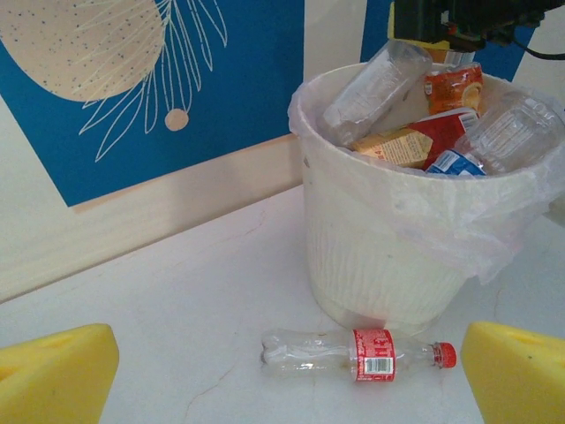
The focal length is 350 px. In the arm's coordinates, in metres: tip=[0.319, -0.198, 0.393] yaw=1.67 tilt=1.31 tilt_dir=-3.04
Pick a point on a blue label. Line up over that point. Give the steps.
Blue label: pixel (452, 162)
Going straight down, the gripper lands: below the image
Error right in the image ~ 0.150 m
Error up in the image ~ 0.219 m
Image right, in the arm's axes = (cos(yaw), sin(yaw)) = (cos(1.67), sin(1.67)) = (-0.099, 0.995)
Image up, in the arm's axes = (-sin(yaw), cos(yaw)) = (-0.995, -0.099)
Move = error right * image right + error up * image up = 0.150 * (-0.099, 0.995) + 0.219 * (-0.995, -0.099) = (-0.233, 0.128) m
New position = tip + move = (0.319, -0.198) + (-0.233, 0.128) = (0.086, -0.070) m
Length of the move = sqrt((-0.233)**2 + 0.128**2) = 0.266 m
Lined up before moving (within 0.02 m)? 0.266 >= 0.02, so no
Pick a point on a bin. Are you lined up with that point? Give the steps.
Bin: pixel (397, 236)
Going straight down, the gripper lands: below the image
Error right in the image ~ 0.102 m
Error up in the image ~ 0.182 m
Image right, in the arm's axes = (cos(yaw), sin(yaw)) = (cos(1.67), sin(1.67)) = (-0.099, 0.995)
Image up, in the arm's axes = (-sin(yaw), cos(yaw)) = (-0.995, -0.099)
Move = error right * image right + error up * image up = 0.102 * (-0.099, 0.995) + 0.182 * (-0.995, -0.099) = (-0.191, 0.083) m
New position = tip + move = (0.319, -0.198) + (-0.191, 0.083) = (0.128, -0.115) m
Length of the move = sqrt((-0.191)**2 + 0.083**2) = 0.208 m
Lined up (within 0.02 m)? 0.208 >= 0.02, so no
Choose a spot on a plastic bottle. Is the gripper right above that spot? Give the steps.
Plastic bottle: pixel (364, 355)
Going straight down, the gripper lands: below the image
Error right in the image ~ 0.088 m
Error up in the image ~ 0.154 m
Image right, in the arm's axes = (cos(yaw), sin(yaw)) = (cos(1.67), sin(1.67)) = (-0.099, 0.995)
Image up, in the arm's axes = (-sin(yaw), cos(yaw)) = (-0.995, -0.099)
Move = error right * image right + error up * image up = 0.088 * (-0.099, 0.995) + 0.154 * (-0.995, -0.099) = (-0.162, 0.072) m
New position = tip + move = (0.319, -0.198) + (-0.162, 0.072) = (0.157, -0.126) m
Length of the move = sqrt((-0.162)**2 + 0.072**2) = 0.177 m
Lined up (within 0.02 m)? 0.177 >= 0.02, so no
